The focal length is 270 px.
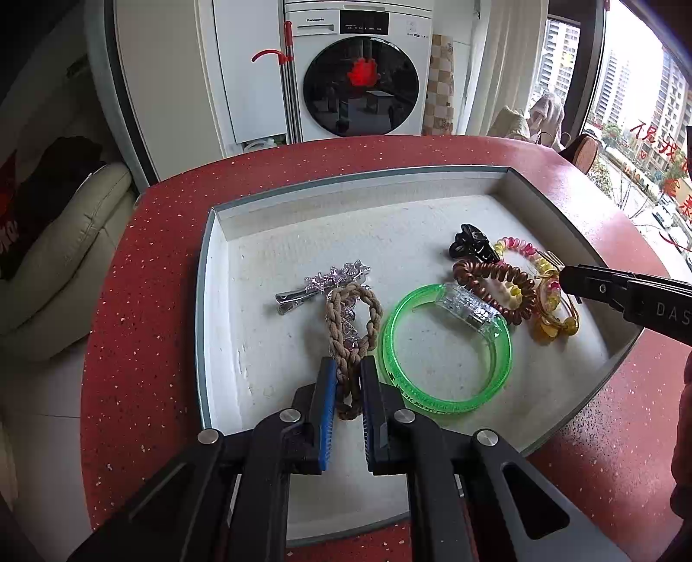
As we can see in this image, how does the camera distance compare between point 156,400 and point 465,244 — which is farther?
point 465,244

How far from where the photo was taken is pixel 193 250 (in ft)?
0.665

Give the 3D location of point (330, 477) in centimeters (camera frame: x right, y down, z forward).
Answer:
(-0.9, 8.8, 10.7)

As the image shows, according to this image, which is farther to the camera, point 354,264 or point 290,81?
point 290,81

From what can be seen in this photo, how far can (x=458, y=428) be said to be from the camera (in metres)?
0.119

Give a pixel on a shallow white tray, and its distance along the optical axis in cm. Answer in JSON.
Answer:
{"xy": [225, 268], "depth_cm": 18.0}

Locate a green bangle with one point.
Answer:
(446,346)

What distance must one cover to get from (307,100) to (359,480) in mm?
1160

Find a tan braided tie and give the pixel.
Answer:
[350, 333]

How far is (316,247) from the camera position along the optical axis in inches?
7.57

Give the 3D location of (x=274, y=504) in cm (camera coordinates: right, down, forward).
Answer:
(-1.6, 4.6, 4.3)

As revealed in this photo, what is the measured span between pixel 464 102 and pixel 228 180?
1.419 metres

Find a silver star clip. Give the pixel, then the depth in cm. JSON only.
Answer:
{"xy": [322, 283], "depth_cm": 16.6}

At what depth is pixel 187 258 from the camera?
19.8 cm

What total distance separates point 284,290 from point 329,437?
0.113m

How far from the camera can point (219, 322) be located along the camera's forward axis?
147 mm

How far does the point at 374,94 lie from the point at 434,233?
1.054 metres

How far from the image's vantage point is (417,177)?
20.9 cm

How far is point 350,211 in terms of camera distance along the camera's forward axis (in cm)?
21.6

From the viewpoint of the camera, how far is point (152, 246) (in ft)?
0.694

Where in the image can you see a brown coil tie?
[493,283]

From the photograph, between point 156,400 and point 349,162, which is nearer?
point 156,400
